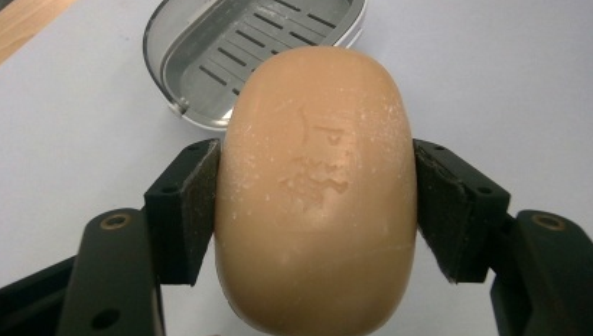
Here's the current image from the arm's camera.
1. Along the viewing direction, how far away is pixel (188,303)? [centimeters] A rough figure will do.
18 cm
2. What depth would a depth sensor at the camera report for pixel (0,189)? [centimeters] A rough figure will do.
20 cm
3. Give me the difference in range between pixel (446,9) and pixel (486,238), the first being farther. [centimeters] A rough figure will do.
16 cm
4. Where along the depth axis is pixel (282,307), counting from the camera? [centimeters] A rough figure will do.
7 cm
